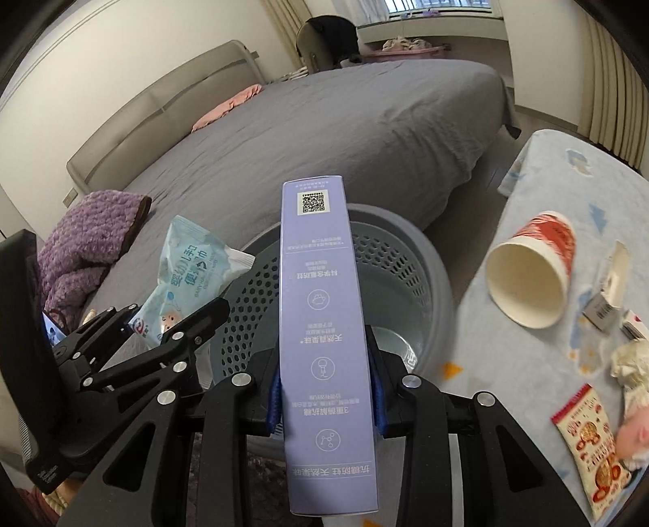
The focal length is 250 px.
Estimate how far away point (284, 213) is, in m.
0.116
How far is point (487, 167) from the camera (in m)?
0.866
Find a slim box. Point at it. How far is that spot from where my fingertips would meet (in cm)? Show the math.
Where the fingertips would meet: at (328, 345), depth ≈ 12.9 cm
Slim box: at (323, 348), depth ≈ 8.9 cm
Forward = object depth - fingertip depth = 8.9 - 12.9 = -4.0 cm
Right of the fingertips ≈ -0.2 cm
Down from the fingertips ≈ -1.0 cm
Distance = √(forward² + right² + down²) = √((-4.0)² + (-0.2)² + (-1.0)²) = 4.1 cm
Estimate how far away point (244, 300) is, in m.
0.319
